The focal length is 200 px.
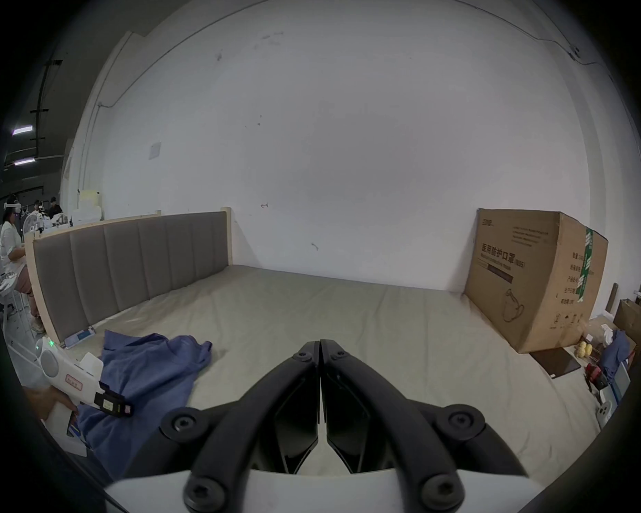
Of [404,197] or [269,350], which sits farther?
[404,197]

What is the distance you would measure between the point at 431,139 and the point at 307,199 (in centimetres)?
78.6

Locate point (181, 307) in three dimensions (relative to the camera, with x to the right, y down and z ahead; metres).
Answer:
(-0.547, 0.200, 0.630)

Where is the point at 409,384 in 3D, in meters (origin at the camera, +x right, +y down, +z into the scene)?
(0.211, 0.305, 0.371)

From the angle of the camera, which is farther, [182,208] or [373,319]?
[182,208]

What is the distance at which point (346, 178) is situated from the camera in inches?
39.21

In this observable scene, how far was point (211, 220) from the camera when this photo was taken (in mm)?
1018

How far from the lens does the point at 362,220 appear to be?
1.027 meters

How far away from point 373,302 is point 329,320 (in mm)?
253

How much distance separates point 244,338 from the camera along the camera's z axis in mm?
523

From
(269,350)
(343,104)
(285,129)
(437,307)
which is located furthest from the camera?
(285,129)

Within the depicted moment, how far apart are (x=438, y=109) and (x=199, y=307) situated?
1545mm

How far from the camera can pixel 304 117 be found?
0.964 m

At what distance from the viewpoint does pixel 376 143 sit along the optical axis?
0.912 m

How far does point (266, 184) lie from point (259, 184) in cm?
5.2

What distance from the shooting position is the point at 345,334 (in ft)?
1.913

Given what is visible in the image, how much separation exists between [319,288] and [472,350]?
2.333 ft

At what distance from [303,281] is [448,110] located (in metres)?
1.294

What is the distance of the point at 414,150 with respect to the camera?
871 millimetres

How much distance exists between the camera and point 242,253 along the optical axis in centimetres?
124.7

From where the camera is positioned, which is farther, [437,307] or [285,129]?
[285,129]

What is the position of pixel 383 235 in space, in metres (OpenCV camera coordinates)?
(0.342, -0.112, 1.017)

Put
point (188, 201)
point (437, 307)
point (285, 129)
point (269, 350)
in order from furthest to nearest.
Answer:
1. point (188, 201)
2. point (285, 129)
3. point (437, 307)
4. point (269, 350)
